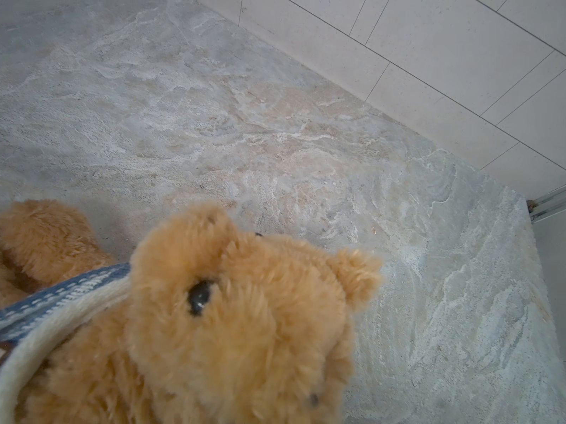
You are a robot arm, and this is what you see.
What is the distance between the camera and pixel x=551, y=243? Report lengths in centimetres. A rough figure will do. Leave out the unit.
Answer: 52
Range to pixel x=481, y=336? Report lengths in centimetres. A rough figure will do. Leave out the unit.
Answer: 34
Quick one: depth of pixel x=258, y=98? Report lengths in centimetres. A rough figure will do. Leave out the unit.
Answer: 44
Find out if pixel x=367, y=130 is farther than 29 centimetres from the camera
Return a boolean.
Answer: true
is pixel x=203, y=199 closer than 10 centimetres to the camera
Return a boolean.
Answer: false
